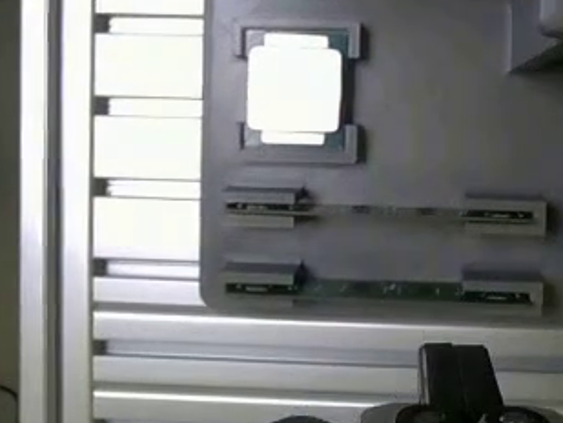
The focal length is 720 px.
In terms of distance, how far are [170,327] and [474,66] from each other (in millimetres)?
195

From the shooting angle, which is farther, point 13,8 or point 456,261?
point 13,8

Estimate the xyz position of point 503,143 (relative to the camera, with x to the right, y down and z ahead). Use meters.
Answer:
(0.102, -0.031, 0.318)

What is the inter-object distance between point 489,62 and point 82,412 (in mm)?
264

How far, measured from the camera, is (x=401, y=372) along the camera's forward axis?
0.35 metres

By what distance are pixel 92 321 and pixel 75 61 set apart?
129mm

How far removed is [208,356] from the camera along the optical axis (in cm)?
37.1

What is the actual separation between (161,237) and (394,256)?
0.377 feet

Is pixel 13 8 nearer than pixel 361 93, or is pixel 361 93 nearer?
pixel 361 93

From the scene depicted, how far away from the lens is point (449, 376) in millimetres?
136

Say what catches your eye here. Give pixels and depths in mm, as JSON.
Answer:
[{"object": "gray tray", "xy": [414, 124], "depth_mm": 326}, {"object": "slatted metal table", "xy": [150, 360], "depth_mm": 375}, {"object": "ram", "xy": [387, 292], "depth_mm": 337}, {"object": "CPU", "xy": [299, 92], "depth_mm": 321}]

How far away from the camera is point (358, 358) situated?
0.35m

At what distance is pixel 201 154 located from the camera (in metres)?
0.35

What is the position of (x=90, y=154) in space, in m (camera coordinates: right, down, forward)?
(-0.092, -0.029, 0.368)

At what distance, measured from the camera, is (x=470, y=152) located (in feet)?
1.06

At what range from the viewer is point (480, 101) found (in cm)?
31.9

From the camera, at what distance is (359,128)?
33.1cm

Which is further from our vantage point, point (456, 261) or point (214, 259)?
point (214, 259)
